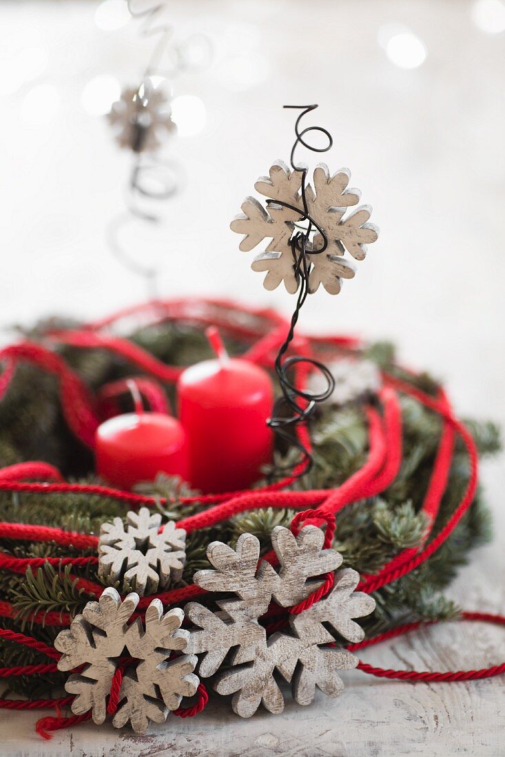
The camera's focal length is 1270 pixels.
Question: Guess how far the large wooden snowflake at pixel (255, 603) is from the lens. In centimeters, please.
Answer: 66.7

Question: Guess how far the blurred background ornament at pixel (142, 118) is from the lens. In centimeters, please.
Answer: 82.7

Question: Guess how far the coiled black wire at pixel (303, 272) is from the lens. In centimeters, please.
Answer: 68.5

Question: Guess how far the red pillar candle at pixel (226, 420) is from the lens. In centimeters, please.
Answer: 80.3

Question: Guess how far the snowflake on wire stem at pixel (309, 221) is from the lens. In centimeters, please.
Answer: 67.2

Question: Guess how far the spot at pixel (38, 413) is from the lens. In centimeters, please.
Answer: 86.3

Question: Tell me how far into the scene the spot at pixel (255, 222) sits, measured from the camera. In centimeters, please.
Answer: 67.8

Question: Which one is less deep in the scene, the spot at pixel (224, 388) or the small wooden snowflake at pixel (142, 551)?
Answer: small wooden snowflake at pixel (142, 551)

